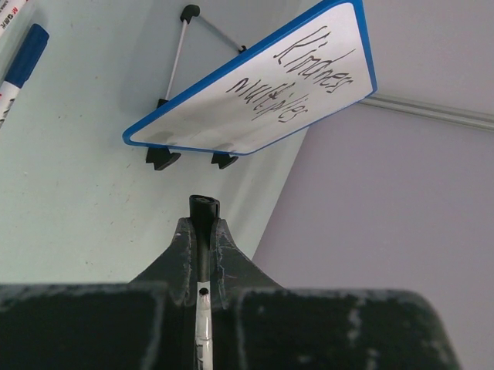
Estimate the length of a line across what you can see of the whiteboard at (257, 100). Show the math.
Real size ≈ 20.8 cm
Edge pixels: (178, 148), (367, 35)
Size in pixels = √((367 - 178)² + (148 - 35)²) = 220 px
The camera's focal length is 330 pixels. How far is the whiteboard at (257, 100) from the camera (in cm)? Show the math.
Depth = focal length × real size / size in pixels = 330 × 20.8 / 220 = 31.2 cm
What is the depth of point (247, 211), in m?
0.71
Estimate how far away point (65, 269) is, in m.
0.32
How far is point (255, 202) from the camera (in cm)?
73.7
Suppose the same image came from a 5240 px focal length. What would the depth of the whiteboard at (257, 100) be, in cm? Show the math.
Depth = focal length × real size / size in pixels = 5240 × 20.8 / 220 = 495.4 cm
